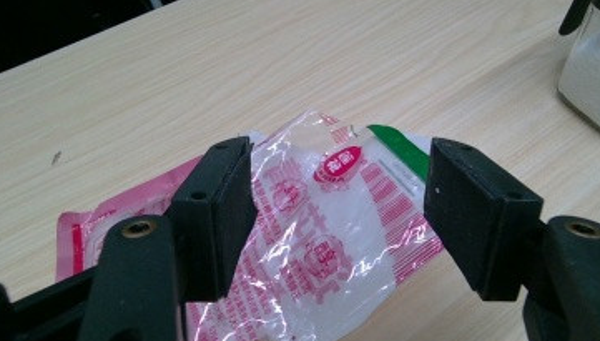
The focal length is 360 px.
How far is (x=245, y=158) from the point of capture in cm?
9.9

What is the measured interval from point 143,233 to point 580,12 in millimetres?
304

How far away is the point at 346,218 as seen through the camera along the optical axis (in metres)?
0.169

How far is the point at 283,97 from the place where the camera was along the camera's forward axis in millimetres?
307

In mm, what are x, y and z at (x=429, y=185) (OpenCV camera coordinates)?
(40, 5, 110)

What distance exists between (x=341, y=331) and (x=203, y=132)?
0.206 metres

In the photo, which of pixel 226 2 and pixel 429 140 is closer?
pixel 429 140

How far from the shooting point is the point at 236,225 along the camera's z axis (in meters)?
0.092

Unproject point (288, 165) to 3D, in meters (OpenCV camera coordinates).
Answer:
(-0.006, -0.003, 0.201)

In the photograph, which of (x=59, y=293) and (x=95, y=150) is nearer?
(x=59, y=293)

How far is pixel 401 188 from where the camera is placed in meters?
0.165

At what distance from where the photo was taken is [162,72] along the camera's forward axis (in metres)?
0.371

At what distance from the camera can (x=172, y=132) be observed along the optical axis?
0.306m

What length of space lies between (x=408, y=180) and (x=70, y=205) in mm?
244

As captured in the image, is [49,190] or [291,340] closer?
[291,340]

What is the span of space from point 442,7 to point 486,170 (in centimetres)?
33.1

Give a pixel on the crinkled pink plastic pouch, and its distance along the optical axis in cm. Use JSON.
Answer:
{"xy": [331, 233], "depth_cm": 16.9}

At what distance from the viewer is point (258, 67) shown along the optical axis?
34.4 cm
